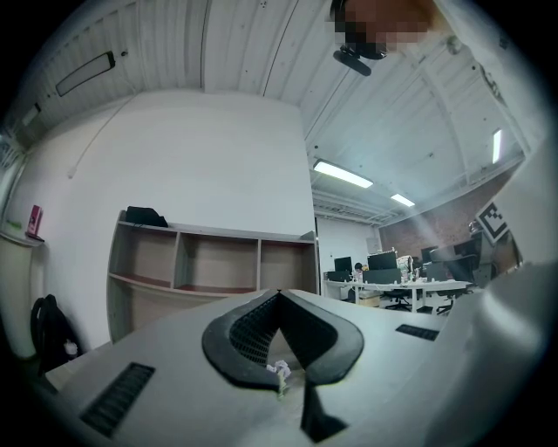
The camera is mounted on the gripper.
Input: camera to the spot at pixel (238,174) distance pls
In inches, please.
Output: 28.1 inches
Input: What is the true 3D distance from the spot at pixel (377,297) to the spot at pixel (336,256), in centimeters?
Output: 180.3 centimeters
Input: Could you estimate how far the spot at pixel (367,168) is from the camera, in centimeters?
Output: 225.7 centimeters
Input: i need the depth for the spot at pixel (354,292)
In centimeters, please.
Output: 278.9 centimeters
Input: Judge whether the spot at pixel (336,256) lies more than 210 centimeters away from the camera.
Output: yes
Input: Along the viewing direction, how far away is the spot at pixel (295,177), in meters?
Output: 0.845 meters
